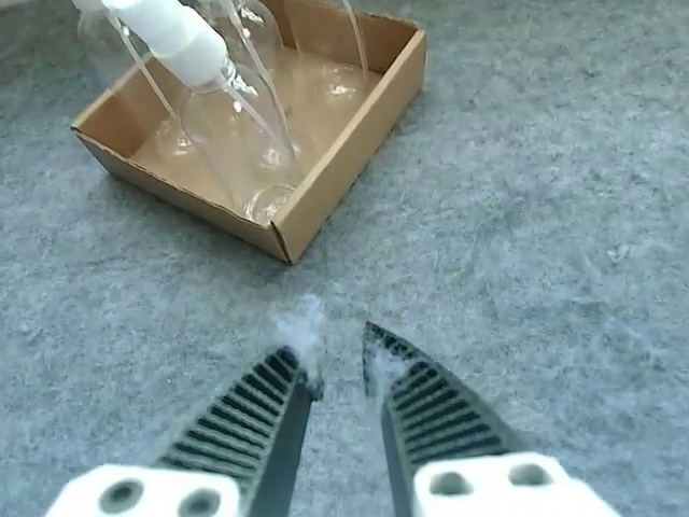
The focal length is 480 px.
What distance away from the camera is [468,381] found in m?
0.217

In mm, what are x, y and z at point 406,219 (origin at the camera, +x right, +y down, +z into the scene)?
(33, -20, 261)

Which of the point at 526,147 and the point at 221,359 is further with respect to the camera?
the point at 526,147

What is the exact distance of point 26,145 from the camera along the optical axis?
33.6cm

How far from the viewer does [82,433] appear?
235 millimetres

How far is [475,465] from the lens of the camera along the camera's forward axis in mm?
77

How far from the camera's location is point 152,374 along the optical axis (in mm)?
243

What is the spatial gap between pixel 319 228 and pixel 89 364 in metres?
0.138

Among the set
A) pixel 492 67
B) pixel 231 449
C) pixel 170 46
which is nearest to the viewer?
pixel 231 449

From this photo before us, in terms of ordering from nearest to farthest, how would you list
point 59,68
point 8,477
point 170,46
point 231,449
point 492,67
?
point 231,449, point 170,46, point 8,477, point 492,67, point 59,68

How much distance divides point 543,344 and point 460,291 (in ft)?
0.143

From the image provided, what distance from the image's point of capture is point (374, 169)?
10.99 inches

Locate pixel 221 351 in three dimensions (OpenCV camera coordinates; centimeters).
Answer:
(-6.1, 4.7, 24.3)

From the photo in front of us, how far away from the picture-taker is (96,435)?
0.234 m

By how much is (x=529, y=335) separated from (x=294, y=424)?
15.4cm

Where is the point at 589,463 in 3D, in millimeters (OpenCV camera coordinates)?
(99, 83, 196)

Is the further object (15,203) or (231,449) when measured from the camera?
(15,203)

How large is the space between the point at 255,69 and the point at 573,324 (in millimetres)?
191

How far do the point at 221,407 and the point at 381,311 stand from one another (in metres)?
0.150

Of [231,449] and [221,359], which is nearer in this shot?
[231,449]

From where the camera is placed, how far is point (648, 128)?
26.3cm

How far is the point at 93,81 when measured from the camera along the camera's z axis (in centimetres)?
35.6

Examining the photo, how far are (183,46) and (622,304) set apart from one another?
0.211m
